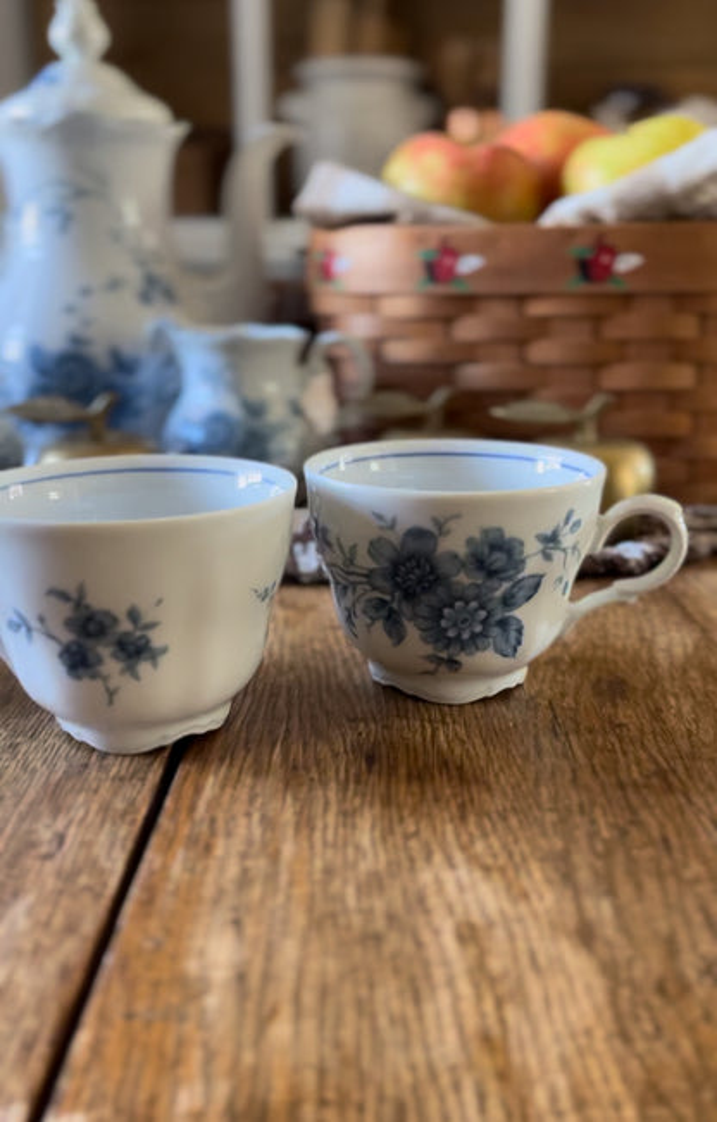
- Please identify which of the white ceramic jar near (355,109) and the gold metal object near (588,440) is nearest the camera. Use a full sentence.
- Between the white ceramic jar near (355,109) and the gold metal object near (588,440), the one closer to the camera is the gold metal object.
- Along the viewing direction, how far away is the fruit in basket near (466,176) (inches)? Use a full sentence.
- In this image, the depth of the fruit in basket near (466,176) is roughly 30.8 in.
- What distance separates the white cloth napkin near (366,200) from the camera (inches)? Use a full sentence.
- In camera coordinates, the white cloth napkin near (366,200) has a depth of 30.7 in.
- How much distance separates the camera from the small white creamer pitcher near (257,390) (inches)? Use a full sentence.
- The z-distance from the camera to the small white creamer pitcher near (257,390) is 29.2 in.
